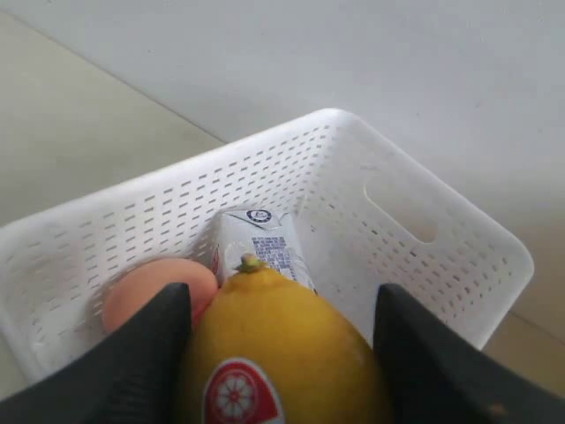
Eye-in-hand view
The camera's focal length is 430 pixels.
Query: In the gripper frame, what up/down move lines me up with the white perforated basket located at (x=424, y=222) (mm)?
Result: down 32 mm
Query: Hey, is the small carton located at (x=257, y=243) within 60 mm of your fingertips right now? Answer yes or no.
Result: no
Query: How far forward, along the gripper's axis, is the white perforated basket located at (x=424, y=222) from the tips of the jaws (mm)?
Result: 136 mm
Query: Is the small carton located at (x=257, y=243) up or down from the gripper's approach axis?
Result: down
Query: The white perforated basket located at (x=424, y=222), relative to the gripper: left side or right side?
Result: right
